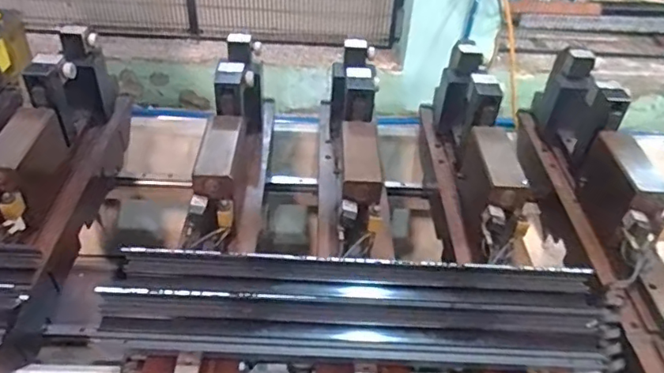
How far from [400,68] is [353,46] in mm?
1750

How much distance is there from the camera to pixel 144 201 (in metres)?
1.346

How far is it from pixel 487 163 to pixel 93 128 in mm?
869

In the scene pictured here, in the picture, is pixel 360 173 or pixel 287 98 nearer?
pixel 360 173

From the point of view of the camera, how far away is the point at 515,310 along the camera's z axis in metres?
0.827

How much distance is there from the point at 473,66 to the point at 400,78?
171.0 centimetres

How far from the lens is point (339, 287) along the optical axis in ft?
2.749

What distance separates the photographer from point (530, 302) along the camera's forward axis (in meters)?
0.840

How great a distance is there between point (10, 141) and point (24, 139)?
21 millimetres

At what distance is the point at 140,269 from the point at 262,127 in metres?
0.544

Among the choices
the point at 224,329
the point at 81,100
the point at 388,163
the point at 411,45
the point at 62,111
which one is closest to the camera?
the point at 224,329

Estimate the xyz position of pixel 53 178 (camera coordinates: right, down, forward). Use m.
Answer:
(-0.550, -0.015, 1.078)

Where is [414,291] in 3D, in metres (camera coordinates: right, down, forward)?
(0.127, 0.161, 0.841)

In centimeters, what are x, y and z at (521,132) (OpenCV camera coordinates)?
(49.6, -14.2, 142.9)

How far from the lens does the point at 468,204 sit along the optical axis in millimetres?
1072

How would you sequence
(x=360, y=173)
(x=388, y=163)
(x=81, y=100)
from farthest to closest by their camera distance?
1. (x=388, y=163)
2. (x=81, y=100)
3. (x=360, y=173)

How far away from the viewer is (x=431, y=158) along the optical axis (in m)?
1.251

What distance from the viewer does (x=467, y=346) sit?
0.803 m

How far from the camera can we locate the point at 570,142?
4.164ft

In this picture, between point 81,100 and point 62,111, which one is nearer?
point 62,111

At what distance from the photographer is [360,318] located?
0.823 m

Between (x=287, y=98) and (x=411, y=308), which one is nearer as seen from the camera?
(x=411, y=308)

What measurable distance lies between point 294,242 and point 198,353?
2.113ft
